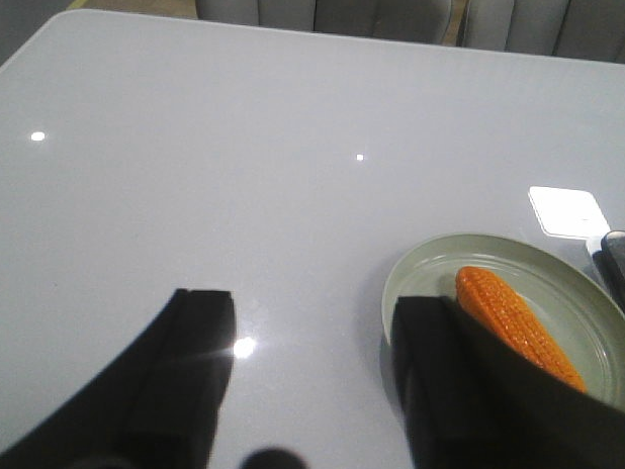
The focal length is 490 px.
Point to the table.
(246, 171)
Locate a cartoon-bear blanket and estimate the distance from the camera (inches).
no cartoon-bear blanket visible
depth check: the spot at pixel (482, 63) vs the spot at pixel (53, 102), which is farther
the spot at pixel (482, 63)
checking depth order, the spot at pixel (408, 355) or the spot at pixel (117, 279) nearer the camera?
the spot at pixel (408, 355)
